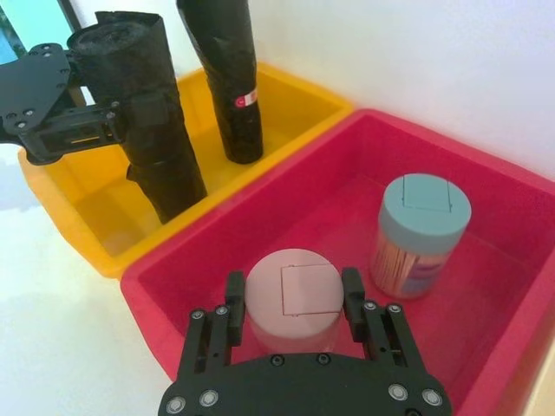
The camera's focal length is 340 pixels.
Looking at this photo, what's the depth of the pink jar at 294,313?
15 cm
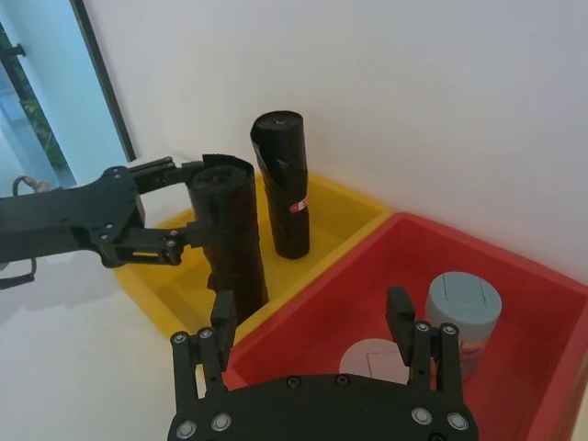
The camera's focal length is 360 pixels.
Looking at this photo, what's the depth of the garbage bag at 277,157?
33 cm
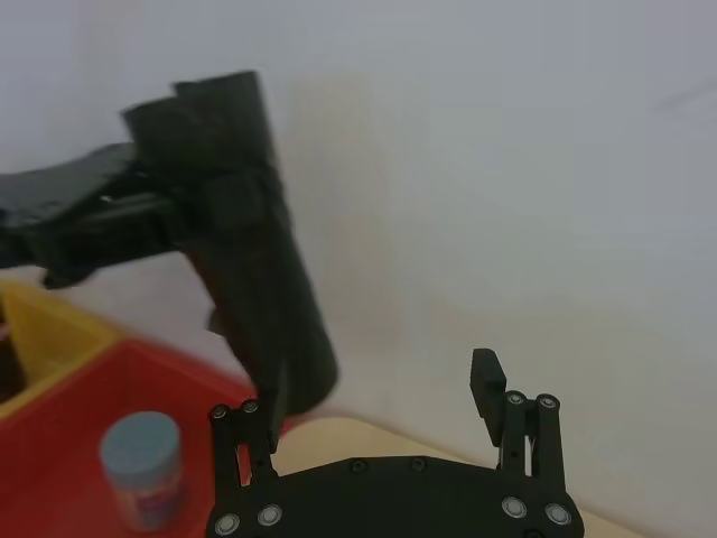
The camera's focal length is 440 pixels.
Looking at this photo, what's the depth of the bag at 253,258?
17 cm
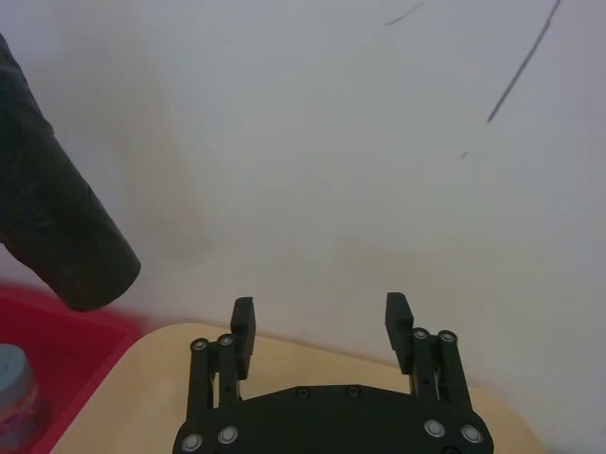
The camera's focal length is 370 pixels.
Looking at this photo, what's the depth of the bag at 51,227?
17 cm
